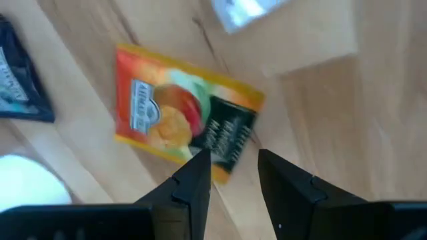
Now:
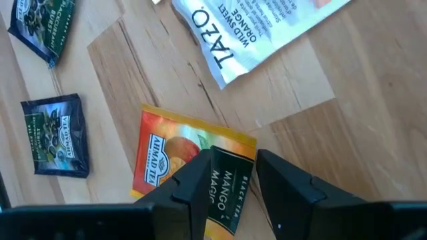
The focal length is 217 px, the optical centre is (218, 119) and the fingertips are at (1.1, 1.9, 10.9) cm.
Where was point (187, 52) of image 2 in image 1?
out of view
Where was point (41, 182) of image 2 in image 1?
out of view
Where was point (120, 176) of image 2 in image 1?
[98, 121]
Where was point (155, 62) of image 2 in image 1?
out of view
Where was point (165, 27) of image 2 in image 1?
out of view
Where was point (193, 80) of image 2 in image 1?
[186, 13]
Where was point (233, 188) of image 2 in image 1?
[233, 137]
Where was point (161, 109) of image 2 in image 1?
[141, 47]
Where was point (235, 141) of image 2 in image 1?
[238, 92]
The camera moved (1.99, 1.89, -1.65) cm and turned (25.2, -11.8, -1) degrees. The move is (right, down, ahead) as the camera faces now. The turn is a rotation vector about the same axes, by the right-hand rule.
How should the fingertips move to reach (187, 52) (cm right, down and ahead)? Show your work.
Match in image 1: out of view, so can't triangulate
Depth by eye ≈ 11.3 cm
Right of the camera = (x - centre x) · depth / focal length = (187 - 218) · 11.3 / 217 = -1.6 cm
Down from the camera = (y - centre y) · depth / focal length = (52 - 119) · 11.3 / 217 = -3.5 cm
From the fingertips = (right, down, depth) - fingertips = (-1.6, -3.5, 11.3) - (1.1, 1.9, 10.9) = (-2.7, -5.4, 0.4) cm
Between the fingers? no
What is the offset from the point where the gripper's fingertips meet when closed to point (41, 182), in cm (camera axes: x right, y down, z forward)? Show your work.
Match in image 1: out of view, so can't triangulate
Depth by eye ≈ 17.8 cm
Right of the camera ≈ -14.7 cm
Down from the camera ≈ 5.2 cm
From the fingertips = (right, down, depth) - fingertips = (-14.7, 5.2, 17.8) - (1.1, 1.9, 10.9) = (-15.8, 3.3, 6.9) cm
Between the fingers? no
